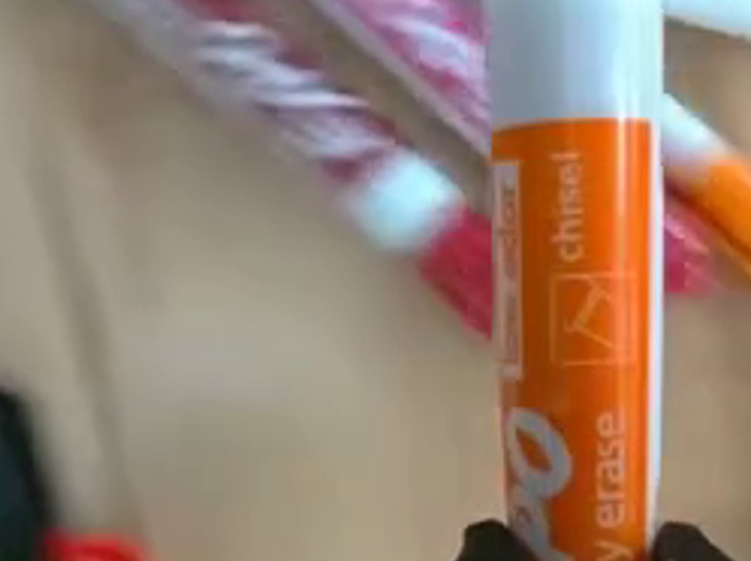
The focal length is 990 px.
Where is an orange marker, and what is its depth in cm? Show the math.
Position in the image: (571, 330)
Endpoints: (504, 444), (658, 440)
Size in pixels = √((658 - 504)² + (444 - 440)²) = 154 px
Actual size ≈ 1.5 cm
Distance = focal length · actual size / size in pixels = 990 · 1.5 / 154 = 9.6 cm
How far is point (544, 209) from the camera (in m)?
0.092
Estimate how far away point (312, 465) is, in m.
0.188
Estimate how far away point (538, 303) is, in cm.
9.4
